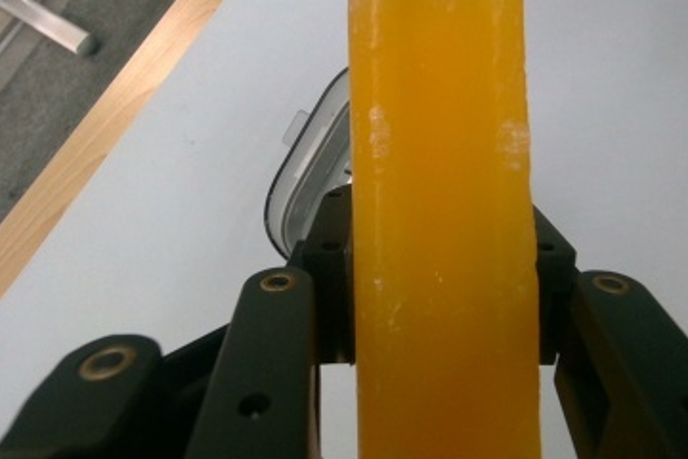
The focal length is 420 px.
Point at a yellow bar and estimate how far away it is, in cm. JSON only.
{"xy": [446, 245], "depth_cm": 7.5}
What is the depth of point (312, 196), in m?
0.241
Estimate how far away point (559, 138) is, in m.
0.260
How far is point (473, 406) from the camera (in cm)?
7.4
